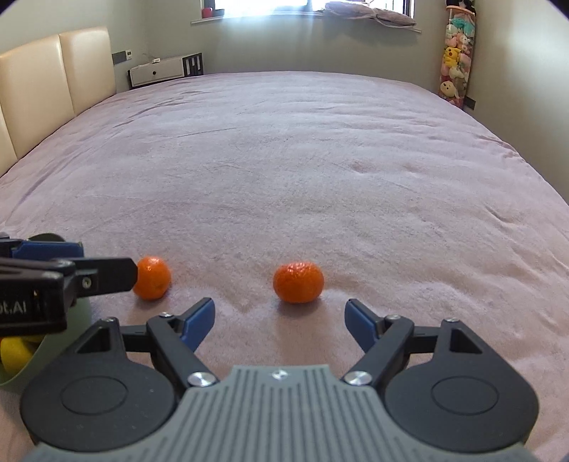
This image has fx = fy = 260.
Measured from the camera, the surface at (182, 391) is 2.2 in away.
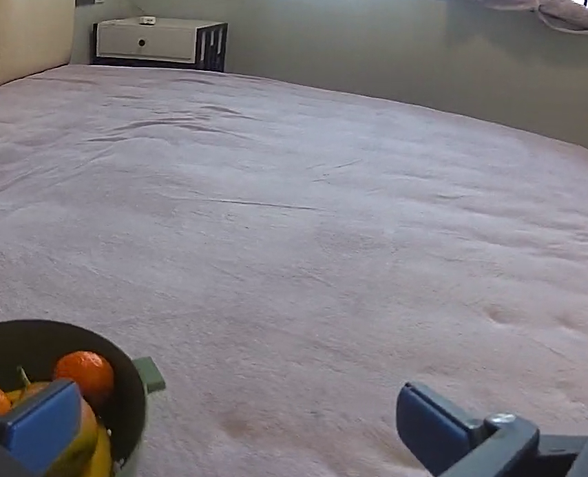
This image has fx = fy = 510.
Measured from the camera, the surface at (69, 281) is 21.6 in away.
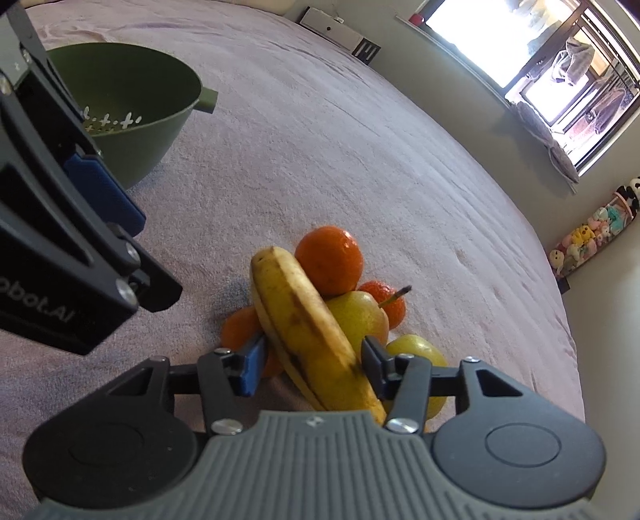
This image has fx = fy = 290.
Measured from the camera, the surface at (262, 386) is 7.3 in away.
